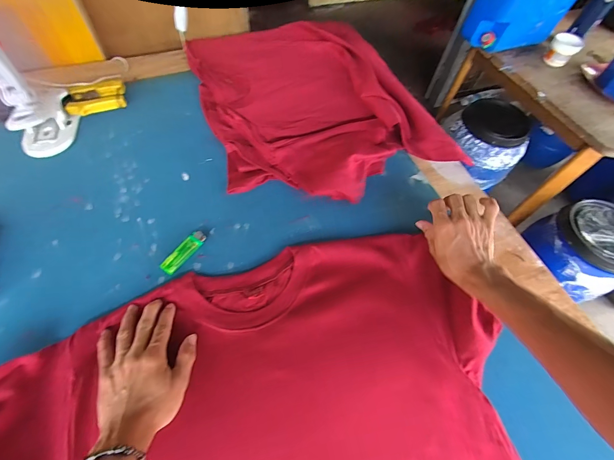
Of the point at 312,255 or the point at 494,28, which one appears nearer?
the point at 312,255

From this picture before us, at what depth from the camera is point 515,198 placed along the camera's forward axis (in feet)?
5.782

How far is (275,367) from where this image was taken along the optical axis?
40.3 centimetres

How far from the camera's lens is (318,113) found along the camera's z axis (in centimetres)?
62.1

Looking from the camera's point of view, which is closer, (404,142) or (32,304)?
(32,304)

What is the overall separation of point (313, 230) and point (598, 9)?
1218mm

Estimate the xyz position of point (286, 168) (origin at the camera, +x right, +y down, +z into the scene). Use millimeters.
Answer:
(-37, -111, 545)

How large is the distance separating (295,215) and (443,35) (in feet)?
5.711

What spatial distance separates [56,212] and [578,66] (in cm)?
147.5

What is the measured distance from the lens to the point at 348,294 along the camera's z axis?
17.43 inches

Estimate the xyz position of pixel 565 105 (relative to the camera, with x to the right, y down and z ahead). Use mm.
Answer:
(800, -387, 934)

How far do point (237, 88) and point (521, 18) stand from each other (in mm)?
930

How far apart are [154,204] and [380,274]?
0.395 meters

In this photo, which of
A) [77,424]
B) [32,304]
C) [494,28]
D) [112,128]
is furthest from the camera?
[494,28]

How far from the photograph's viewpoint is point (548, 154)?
1531mm

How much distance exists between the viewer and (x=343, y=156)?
0.519 meters

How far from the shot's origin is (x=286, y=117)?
61.6 cm

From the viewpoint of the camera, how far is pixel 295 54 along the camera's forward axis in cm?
70.5

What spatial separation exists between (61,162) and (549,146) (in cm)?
192.8

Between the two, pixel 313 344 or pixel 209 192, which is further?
pixel 209 192

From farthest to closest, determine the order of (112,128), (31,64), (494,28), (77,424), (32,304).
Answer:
(494,28)
(31,64)
(112,128)
(32,304)
(77,424)

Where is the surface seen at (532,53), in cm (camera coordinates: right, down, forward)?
(78.3, -61.4, 104.9)

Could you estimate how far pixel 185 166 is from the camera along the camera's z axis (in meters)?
0.562
